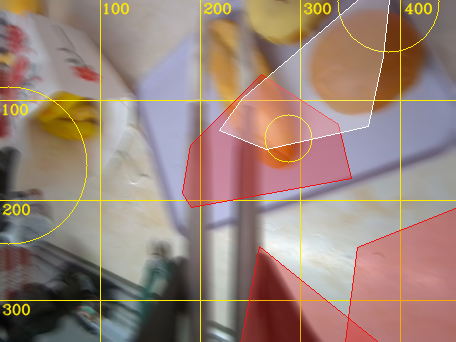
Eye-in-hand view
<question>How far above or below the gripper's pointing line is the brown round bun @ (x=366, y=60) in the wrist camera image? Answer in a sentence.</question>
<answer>Measured in the wrist cam image, the brown round bun @ (x=366, y=60)'s vertical distance from the end effector's aim line is 56 millimeters up.</answer>
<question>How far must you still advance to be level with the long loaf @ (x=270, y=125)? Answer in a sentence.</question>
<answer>The approach-axis offset between the TCP and the long loaf @ (x=270, y=125) is 175 millimeters.</answer>
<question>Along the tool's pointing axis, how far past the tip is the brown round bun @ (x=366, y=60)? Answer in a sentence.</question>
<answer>Only counting the approach direction, the brown round bun @ (x=366, y=60) is forward of the fingertip plane by 146 millimeters.</answer>
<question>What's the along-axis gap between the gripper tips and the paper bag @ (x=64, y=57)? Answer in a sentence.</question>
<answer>Measured along the approach axis, the fingertips are short of the paper bag @ (x=64, y=57) by 347 millimeters.</answer>
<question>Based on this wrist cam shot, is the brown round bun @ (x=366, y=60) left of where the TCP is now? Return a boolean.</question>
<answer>false</answer>
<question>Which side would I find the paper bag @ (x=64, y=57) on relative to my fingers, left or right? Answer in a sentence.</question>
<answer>From the hand's current position, the paper bag @ (x=64, y=57) is to the left.</answer>
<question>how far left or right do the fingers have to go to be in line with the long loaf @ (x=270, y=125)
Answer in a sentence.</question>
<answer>The lateral offset of the long loaf @ (x=270, y=125) from the gripper fingertips is 60 millimeters right.</answer>
